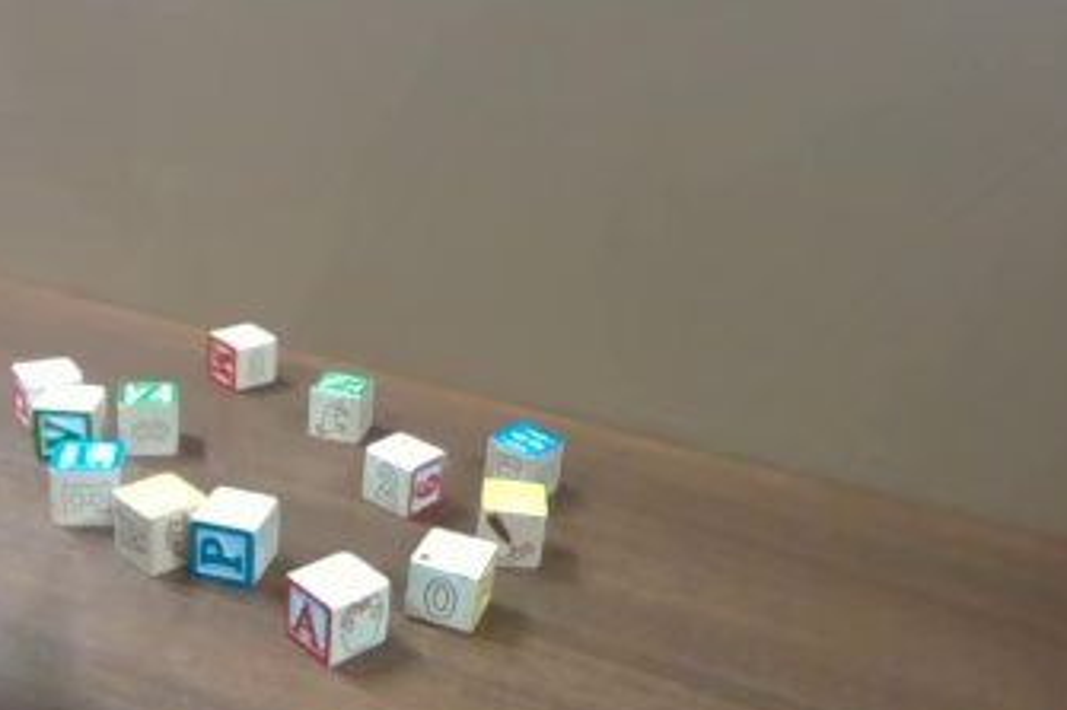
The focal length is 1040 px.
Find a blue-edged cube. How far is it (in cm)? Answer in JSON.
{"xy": [234, 526], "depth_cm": 43.4}
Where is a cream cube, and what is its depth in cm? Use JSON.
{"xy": [447, 593], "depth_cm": 42.6}
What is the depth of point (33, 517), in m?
0.477
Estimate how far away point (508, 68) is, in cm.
59.3
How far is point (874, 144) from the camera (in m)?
0.543
